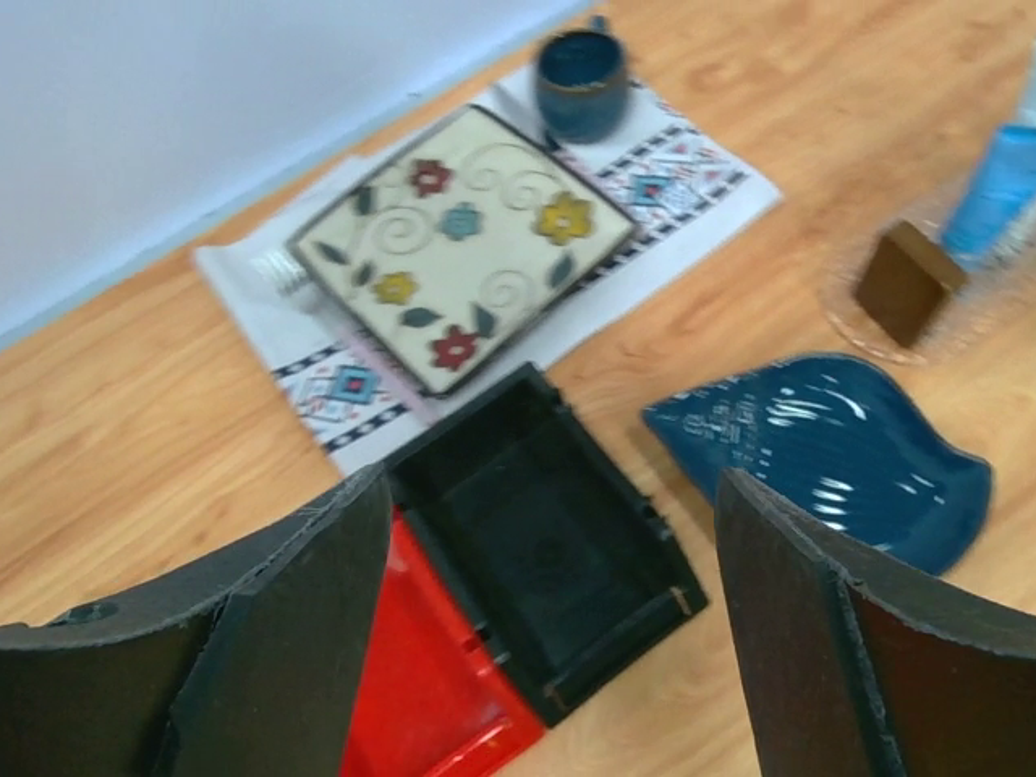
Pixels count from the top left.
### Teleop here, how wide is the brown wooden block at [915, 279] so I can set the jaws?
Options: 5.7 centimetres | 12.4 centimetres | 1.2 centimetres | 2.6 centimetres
5.7 centimetres

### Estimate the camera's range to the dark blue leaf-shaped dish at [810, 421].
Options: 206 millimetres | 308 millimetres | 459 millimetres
459 millimetres

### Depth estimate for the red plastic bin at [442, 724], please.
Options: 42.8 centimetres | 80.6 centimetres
42.8 centimetres

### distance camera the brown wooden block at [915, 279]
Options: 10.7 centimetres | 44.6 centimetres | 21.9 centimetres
44.6 centimetres

